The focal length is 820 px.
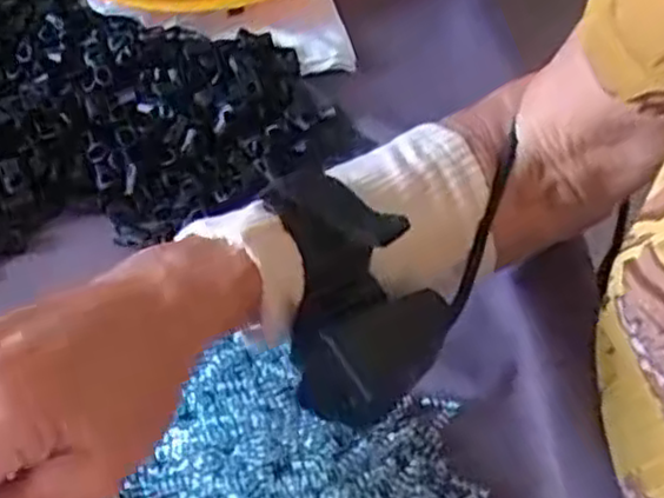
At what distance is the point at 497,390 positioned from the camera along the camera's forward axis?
40.6 cm

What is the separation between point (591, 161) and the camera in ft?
1.183

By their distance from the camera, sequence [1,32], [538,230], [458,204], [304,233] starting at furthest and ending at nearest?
1. [1,32]
2. [538,230]
3. [458,204]
4. [304,233]

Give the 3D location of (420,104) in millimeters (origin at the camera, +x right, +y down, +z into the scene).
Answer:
(62, -102, 581)

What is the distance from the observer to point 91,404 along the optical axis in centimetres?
23.0

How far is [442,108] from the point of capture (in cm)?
59.0

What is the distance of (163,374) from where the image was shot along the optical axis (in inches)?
9.89

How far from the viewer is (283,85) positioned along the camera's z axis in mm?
505

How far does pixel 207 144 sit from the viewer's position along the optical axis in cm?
46.0

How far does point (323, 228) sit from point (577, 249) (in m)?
0.161

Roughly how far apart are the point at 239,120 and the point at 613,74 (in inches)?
8.79

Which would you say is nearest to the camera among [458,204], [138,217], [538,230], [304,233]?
[304,233]

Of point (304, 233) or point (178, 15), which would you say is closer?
point (304, 233)

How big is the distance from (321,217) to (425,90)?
0.998 ft

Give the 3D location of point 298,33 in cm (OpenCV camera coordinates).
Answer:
(-2.2, -14.3, 53.8)

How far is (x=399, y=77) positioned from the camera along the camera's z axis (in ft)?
1.846

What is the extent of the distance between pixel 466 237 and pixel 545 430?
10.5 centimetres

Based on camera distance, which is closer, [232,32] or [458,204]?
[458,204]

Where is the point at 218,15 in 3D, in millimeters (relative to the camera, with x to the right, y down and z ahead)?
(-74, -154, 528)

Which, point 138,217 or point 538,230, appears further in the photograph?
point 138,217

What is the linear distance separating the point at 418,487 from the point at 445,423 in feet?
0.115

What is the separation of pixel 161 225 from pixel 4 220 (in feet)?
0.286

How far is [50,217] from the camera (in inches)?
17.33
